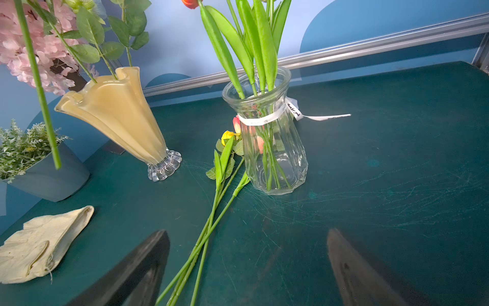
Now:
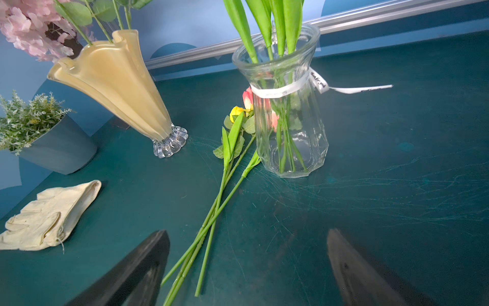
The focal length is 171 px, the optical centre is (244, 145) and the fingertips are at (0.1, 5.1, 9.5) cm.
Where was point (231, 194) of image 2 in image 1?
[223, 213]
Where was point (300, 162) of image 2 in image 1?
[285, 180]
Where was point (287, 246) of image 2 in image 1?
[275, 258]
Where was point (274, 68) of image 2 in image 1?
[257, 102]
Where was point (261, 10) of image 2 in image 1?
[245, 56]
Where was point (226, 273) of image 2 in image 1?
[218, 289]
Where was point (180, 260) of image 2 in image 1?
[174, 279]
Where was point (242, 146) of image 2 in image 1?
[233, 167]
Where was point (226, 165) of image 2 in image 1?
[218, 185]
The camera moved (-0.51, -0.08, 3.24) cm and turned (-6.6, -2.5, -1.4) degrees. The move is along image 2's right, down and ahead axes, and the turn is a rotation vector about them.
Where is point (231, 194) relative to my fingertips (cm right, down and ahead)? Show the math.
Same point in image 1: (223, 213)
Lens distortion: small
Without the rotation = (223, 213) rotated by (6.6, 2.5, 1.4) degrees = (230, 190)
Parallax in y = 190 - 194 = -4 px, too small to triangulate
Depth: about 29.0 cm
Right of the camera: about -2.1 cm
Down from the camera: about 7.7 cm
Offset = (right, down, depth) - fingertips = (-2.1, 7.7, 29.0) - (0.1, 5.1, 9.5) = (-2.2, 2.6, 19.5) cm
Between the fingers? no
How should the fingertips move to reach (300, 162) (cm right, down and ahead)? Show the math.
Same point in image 1: (285, 180)
Lens distortion: small
Without the rotation = (285, 180) rotated by (6.6, 2.5, 1.4) degrees = (292, 161)
Parallax in x = 292 - 300 = -8 px, too small to triangulate
Depth: about 24.5 cm
Right of the camera = (x - centre x) * depth / focal length = (300 - 244) * 24.5 / 171 = 8.0 cm
Down from the camera = (y - centre y) * depth / focal length = (162 - 145) * 24.5 / 171 = 2.4 cm
Offset = (right, down, depth) - fingertips = (8.0, 2.4, 24.5) - (0.1, 5.1, 9.5) = (7.9, -2.7, 15.0) cm
Between the fingers? no
